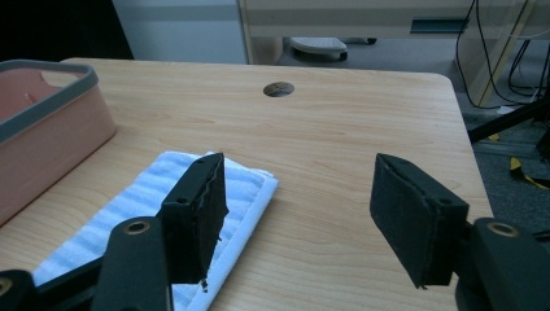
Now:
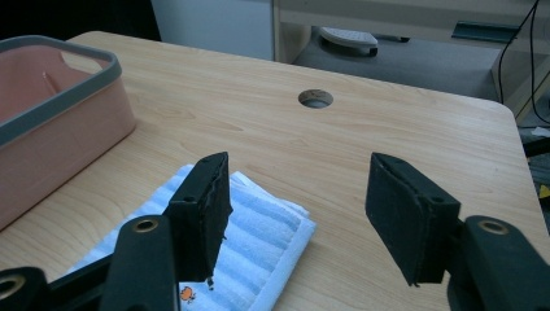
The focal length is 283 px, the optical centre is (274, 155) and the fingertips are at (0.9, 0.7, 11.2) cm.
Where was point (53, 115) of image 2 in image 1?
[38, 119]
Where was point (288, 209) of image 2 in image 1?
[253, 171]
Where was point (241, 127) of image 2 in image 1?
[213, 120]
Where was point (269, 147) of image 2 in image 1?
[238, 132]
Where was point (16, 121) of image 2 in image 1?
[5, 124]
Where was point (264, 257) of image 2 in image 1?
[234, 211]
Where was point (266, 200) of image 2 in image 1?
[234, 167]
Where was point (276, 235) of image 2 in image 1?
[244, 192]
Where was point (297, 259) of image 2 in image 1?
[264, 209]
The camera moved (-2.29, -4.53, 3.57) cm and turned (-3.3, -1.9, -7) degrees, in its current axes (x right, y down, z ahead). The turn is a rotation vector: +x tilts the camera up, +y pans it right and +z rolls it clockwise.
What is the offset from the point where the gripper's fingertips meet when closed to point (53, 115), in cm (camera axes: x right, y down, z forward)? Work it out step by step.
Same point in image 1: (38, 119)
Lens distortion: small
Without the rotation = (38, 119) rotated by (3.3, 1.9, 7) degrees = (58, 76)
Shift in y = 76 - 115 = -39 px
Pixels from centre = 76 - 155 = -79 px
Depth = (focal length × move down - pixels from centre × move ahead) / shift = (283 × (-4.53) - (-79) × 3.57) / (-39) = (-1281.99 - (-282.03)) / (-39) = -999.96 / (-39) = 25.6 cm
Right of the camera ≈ -20.2 cm
Down from the camera ≈ -3.6 cm
From the fingertips = (right, down, depth) - fingertips = (-20.2, -3.6, 25.6) - (0.9, 0.7, 11.2) = (-21.1, -4.3, 14.4) cm
Between the fingers? no
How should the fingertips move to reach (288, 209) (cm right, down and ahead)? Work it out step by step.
Same point in image 1: (253, 171)
Lens distortion: small
Without the rotation = (253, 171) rotated by (3.3, 1.9, 7) degrees = (262, 153)
Shift in y = 153 - 209 = -56 px
Pixels from centre = 153 - 155 = -2 px
Depth = (focal length × move down - pixels from centre × move ahead) / shift = (283 × (-4.53) - (-2) × 3.57) / (-56) = (-1281.99 - (-7.14)) / (-56) = -1274.85 / (-56) = 22.8 cm
Right of the camera = (x - centre x) × depth / focal length = (288 - 274) × 22.8 / 283 = 1.1 cm
Down from the camera = (y - centre y) × depth / focal length = (209 - 155) × 22.8 / 283 = 4.4 cm
From the fingertips = (right, down, depth) - fingertips = (1.1, 4.4, 22.8) - (0.9, 0.7, 11.2) = (0.2, 3.7, 11.6) cm
Between the fingers? no
